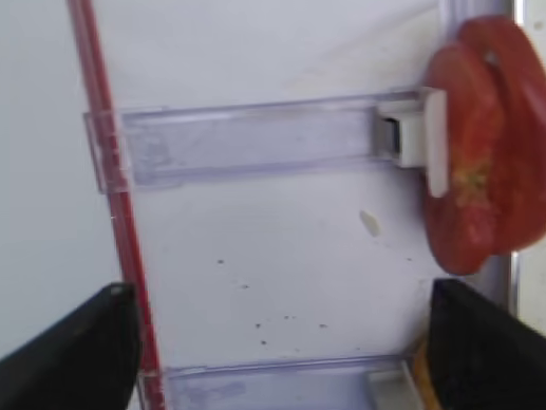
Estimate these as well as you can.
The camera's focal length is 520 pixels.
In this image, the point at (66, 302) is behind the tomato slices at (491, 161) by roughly 3 inches.
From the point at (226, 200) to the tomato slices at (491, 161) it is 5 inches.
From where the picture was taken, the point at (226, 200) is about 10 inches away.
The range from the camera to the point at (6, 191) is 10 inches.
